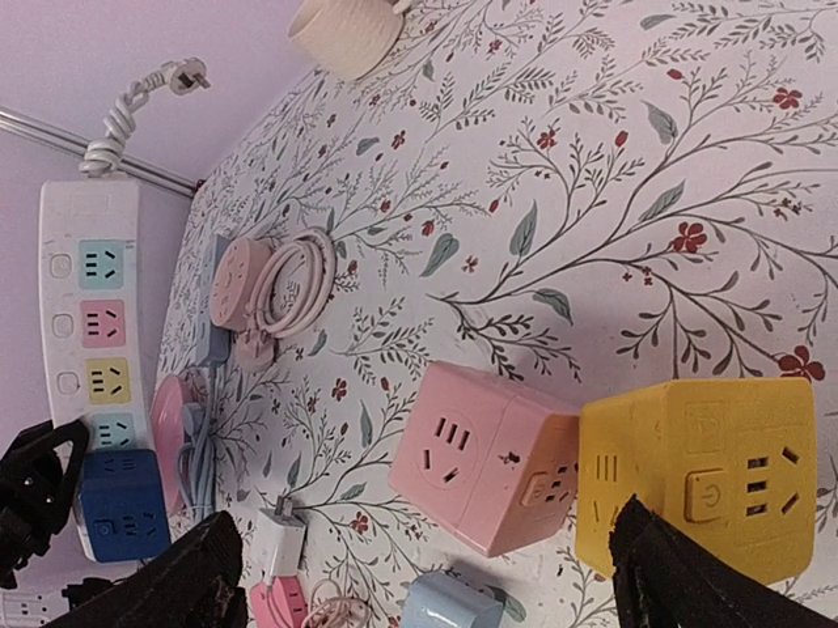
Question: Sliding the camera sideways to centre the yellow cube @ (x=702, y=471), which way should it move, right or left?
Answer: right

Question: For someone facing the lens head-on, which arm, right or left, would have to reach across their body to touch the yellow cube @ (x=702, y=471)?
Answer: right

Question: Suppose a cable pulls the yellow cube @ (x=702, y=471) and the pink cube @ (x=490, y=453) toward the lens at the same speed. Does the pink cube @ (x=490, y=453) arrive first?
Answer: no

